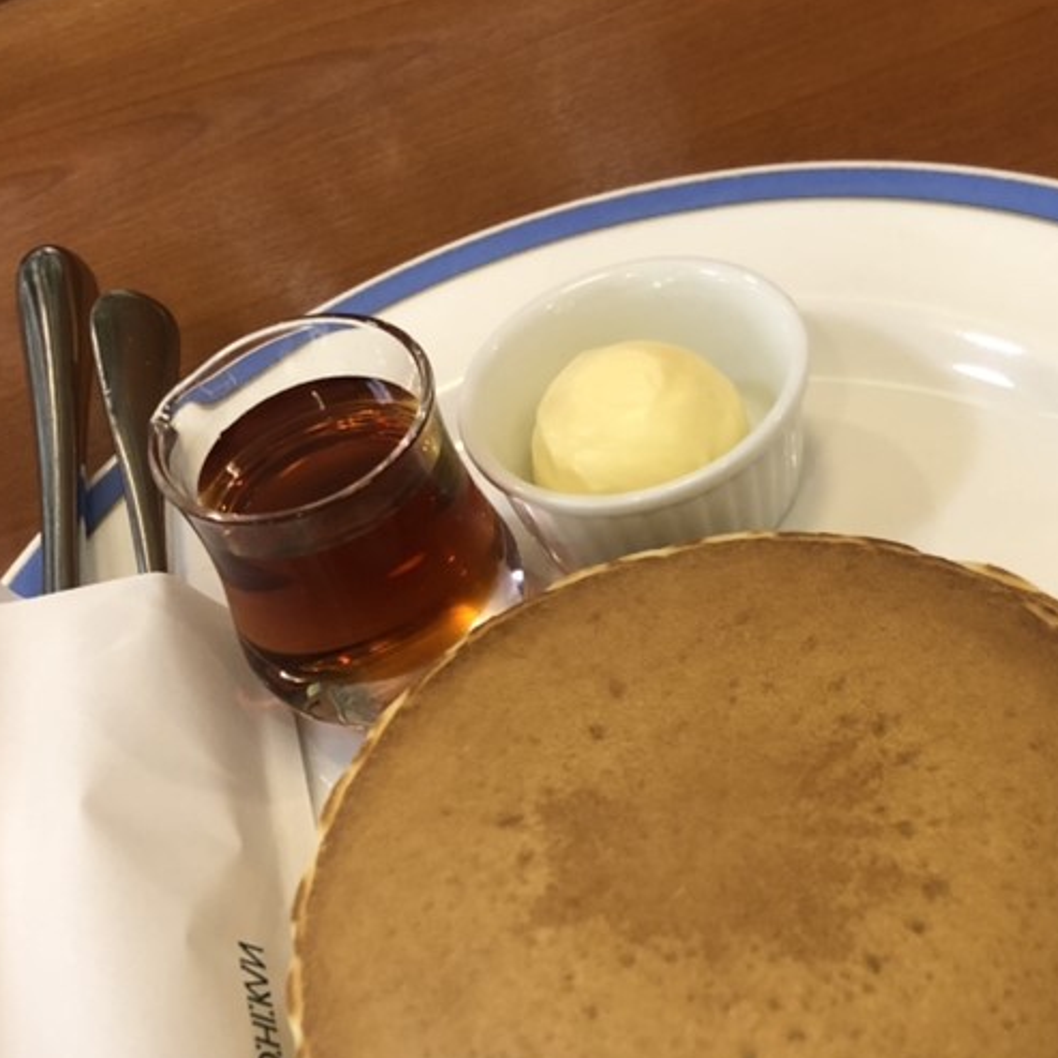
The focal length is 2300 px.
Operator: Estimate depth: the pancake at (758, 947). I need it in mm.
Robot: The depth is 325 mm.
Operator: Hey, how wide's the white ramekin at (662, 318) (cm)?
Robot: Best guess: 6.3 cm.
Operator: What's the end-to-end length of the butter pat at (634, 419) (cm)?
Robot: around 3.6 cm
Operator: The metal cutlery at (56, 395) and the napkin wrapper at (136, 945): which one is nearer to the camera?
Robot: The napkin wrapper is closest.
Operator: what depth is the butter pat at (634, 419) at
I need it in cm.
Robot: Estimated at 38.8 cm.
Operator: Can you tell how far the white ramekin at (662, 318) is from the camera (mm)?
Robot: Depth: 416 mm.
